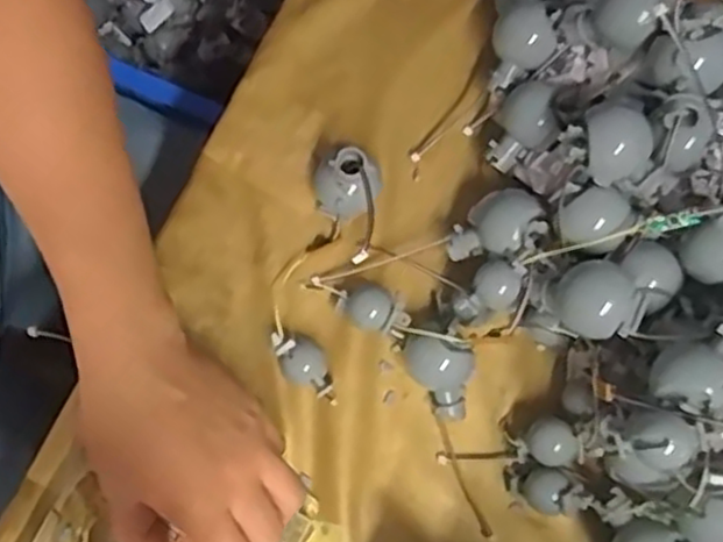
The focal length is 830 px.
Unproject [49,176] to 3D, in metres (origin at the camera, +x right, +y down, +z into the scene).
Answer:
(-0.136, -0.041, 0.354)

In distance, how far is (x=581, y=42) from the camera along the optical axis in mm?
464

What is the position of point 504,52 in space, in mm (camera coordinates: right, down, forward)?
(81, -124, 477)

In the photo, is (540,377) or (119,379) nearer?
(119,379)

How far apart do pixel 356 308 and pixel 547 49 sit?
0.588ft

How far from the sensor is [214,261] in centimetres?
45.7

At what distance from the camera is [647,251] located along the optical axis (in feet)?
1.390

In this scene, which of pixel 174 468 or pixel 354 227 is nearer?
pixel 174 468

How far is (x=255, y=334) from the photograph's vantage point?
453mm

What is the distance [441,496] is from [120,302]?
0.674ft

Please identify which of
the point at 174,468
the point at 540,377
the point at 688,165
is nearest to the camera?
the point at 174,468

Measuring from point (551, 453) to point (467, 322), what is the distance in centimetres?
8.0

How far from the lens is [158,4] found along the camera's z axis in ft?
2.468

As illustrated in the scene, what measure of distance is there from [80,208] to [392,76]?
21.8cm

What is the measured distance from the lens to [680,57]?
39.2 centimetres

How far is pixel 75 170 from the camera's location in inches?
14.03

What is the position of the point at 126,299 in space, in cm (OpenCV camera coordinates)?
(-10.3, 1.2, 35.9)

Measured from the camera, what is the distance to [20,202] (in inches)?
14.41

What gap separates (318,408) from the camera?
1.468ft

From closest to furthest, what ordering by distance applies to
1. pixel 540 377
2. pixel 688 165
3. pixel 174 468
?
1. pixel 174 468
2. pixel 688 165
3. pixel 540 377

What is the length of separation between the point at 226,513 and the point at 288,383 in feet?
0.344

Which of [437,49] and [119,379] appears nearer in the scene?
[119,379]

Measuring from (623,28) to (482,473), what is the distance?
245 millimetres
